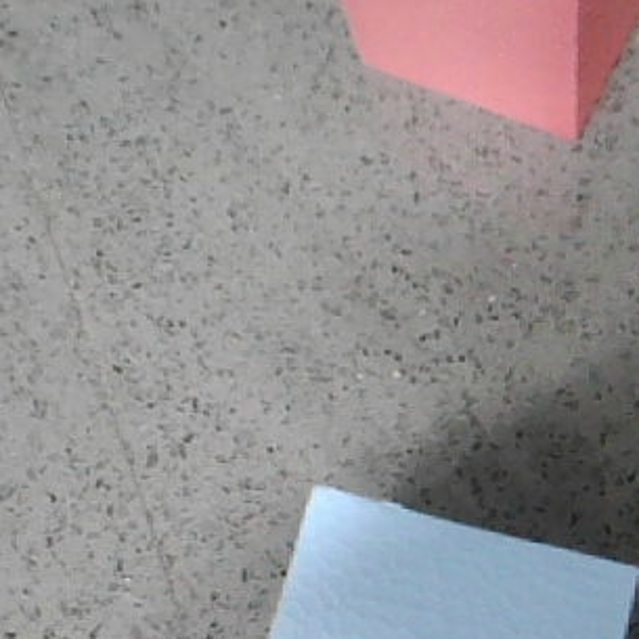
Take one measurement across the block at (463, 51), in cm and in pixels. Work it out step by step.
Physical size ≈ 6.5 cm
Edges: (361, 51), (621, 51)
Apparent size = 621 − 361 = 260 px
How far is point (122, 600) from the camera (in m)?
0.246
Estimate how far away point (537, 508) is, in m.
0.241
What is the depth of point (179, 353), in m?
0.259
